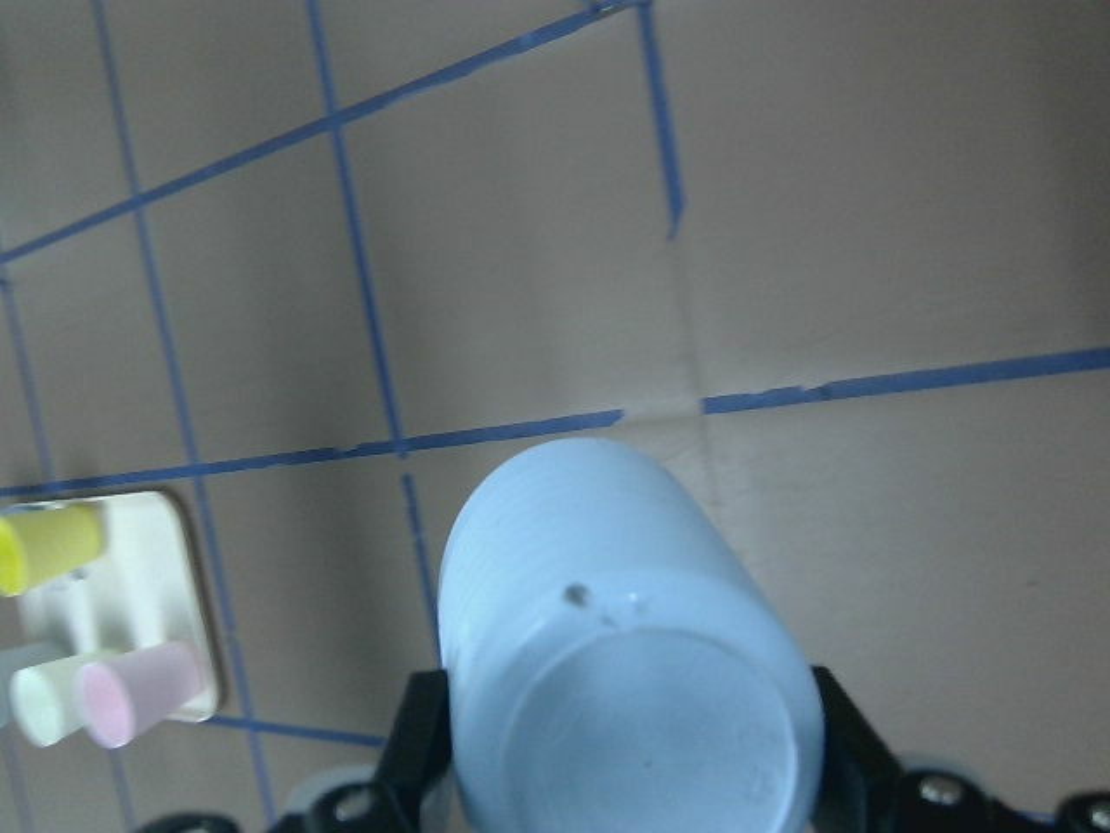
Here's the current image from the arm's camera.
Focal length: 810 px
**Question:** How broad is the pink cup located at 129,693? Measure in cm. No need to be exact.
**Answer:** About 7 cm

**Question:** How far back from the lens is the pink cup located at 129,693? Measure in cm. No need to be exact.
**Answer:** About 67 cm

